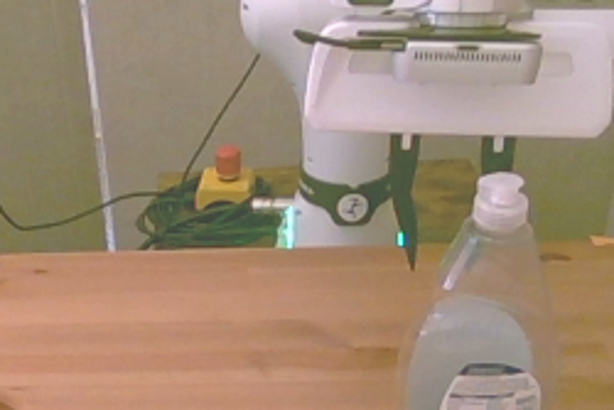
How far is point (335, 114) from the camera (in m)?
0.645
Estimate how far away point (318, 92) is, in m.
0.640
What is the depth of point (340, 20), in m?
0.615
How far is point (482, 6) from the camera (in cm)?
58.1
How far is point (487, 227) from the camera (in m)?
0.665
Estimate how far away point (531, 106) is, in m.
0.622
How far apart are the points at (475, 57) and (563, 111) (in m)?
0.067
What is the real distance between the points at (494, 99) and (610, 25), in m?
0.082
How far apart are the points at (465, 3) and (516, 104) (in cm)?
8.0
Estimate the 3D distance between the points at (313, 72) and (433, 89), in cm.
7.9
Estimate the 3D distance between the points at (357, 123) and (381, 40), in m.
0.056
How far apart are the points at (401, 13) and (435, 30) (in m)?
0.027
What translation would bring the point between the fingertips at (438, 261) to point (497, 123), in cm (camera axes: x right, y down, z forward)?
2.3, -8.6, -6.2
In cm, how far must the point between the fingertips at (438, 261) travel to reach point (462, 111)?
11.3
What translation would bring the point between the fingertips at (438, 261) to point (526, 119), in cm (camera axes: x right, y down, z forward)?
4.1, -8.8, -6.7
